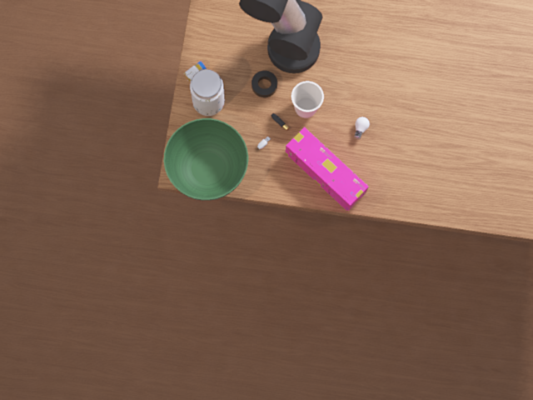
Say which is nearer to the lens: pixel column 227, row 137 or pixel column 177, row 301.
Pixel column 227, row 137.

Can you measure the bulb seen at column 361, row 127 to pixel column 227, row 137?
0.32 m.

how far pixel column 226, row 180 from the box seen at column 326, row 169
0.24 m.

3 m — is the bulb seen at column 361, row 127 closer than that to the camera? (yes/no)
Yes.

How far is pixel column 177, row 301 from the cup seen at column 306, row 98?
0.82 m.

